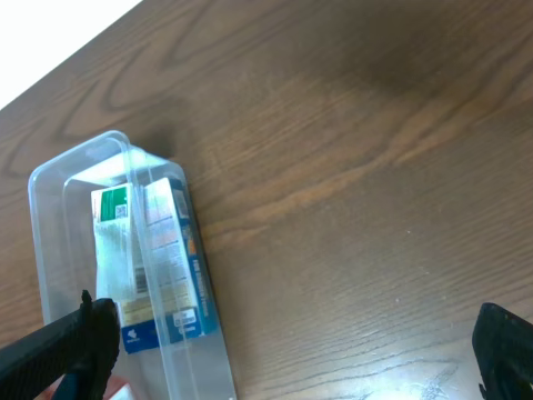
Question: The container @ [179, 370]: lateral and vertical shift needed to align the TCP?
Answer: 10.9 cm to the left and 21.2 cm down in the gripper's frame.

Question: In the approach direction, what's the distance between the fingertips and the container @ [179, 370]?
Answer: The container @ [179, 370]: 16.3 cm.

